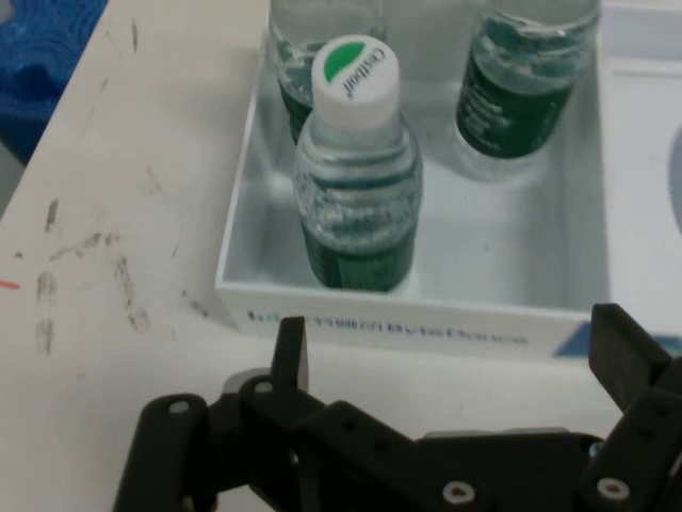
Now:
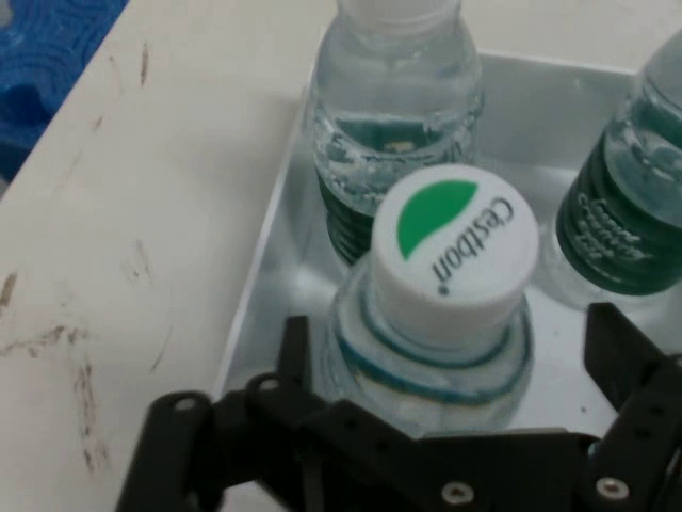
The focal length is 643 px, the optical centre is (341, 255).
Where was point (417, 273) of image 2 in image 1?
[335, 88]
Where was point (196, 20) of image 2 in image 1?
out of view
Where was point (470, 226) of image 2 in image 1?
[362, 63]
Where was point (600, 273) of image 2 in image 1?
[485, 144]
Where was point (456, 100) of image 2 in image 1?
[364, 18]
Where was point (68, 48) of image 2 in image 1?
[66, 32]
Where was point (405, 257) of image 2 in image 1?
[329, 82]
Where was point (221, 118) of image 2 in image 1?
[200, 71]
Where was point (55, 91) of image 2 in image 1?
[60, 67]
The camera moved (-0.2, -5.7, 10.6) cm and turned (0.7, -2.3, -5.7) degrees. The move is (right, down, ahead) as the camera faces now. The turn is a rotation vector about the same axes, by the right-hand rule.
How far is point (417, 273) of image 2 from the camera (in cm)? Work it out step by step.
Same point in image 1: (335, 88)
Lens distortion: small
Corrected for the turn = (335, 88) rotated by (-0.7, 2.3, 5.7) degrees = (377, 98)
Shift in y = 98 − 273 = -175 px
Pixels from centre = 98 − 255 = -157 px
Depth = (focal length × move down − pixels from centre × move ahead) / shift = (643 × (-5.7) − (-157) × 10.6) / (-175) = (-3665.1 − (-1664.2)) / (-175) = -2000.9 / (-175) = 11.4 cm
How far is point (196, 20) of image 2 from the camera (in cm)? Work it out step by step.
Same point in image 1: out of view, so can't triangulate
Estimated depth ≈ 39.3 cm
